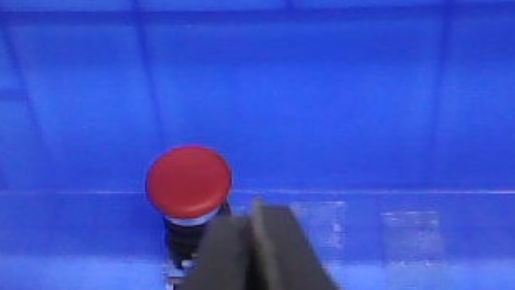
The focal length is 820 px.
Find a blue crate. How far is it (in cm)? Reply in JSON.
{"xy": [514, 130], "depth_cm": 41.1}
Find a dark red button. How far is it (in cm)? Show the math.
Pixel: (187, 184)
Edge pixels: (147, 182), (230, 182)
Span in pixels = 230 − 147 = 83 px
Real span ≈ 3.8 cm
Distance from the camera = focal length × real span ÷ span in pixels = 820 × 3.8 ÷ 83 = 37.5 cm
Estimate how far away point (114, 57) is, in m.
0.393
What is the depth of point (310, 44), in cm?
38.0
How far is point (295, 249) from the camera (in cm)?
10.1
